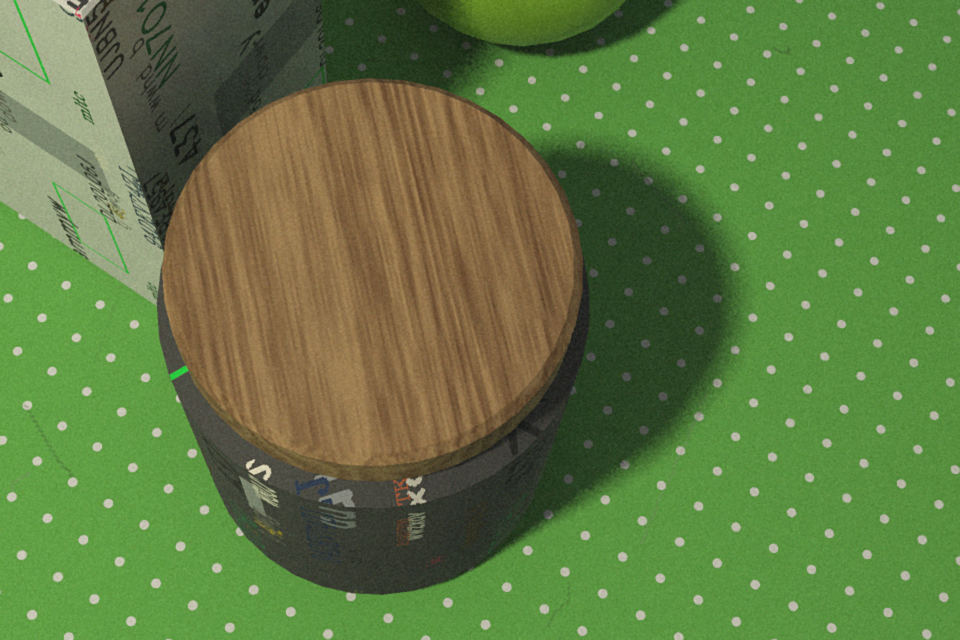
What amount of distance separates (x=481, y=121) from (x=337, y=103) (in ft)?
0.095

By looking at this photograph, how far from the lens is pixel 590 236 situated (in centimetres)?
42.7

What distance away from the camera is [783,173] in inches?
17.20

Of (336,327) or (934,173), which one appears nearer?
(336,327)

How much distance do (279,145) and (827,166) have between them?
0.636 ft

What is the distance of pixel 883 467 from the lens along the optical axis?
1.337 ft

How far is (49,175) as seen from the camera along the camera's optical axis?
36.7cm

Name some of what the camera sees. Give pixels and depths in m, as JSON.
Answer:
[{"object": "jar", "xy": [374, 329], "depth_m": 0.291}]

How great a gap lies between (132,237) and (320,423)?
10.7 centimetres

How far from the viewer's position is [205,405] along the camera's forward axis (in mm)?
301

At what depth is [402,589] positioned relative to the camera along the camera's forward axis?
0.379 metres

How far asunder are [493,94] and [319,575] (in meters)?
0.151

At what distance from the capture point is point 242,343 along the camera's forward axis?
0.945 ft

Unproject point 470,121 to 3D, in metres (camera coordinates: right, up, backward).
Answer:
(-0.002, 0.040, -0.307)

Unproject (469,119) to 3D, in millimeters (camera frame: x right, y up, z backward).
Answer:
(-2, 40, -308)

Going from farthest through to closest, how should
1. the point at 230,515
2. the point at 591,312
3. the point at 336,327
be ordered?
the point at 591,312 → the point at 230,515 → the point at 336,327

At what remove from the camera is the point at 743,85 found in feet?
1.465

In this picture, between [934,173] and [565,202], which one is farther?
[934,173]
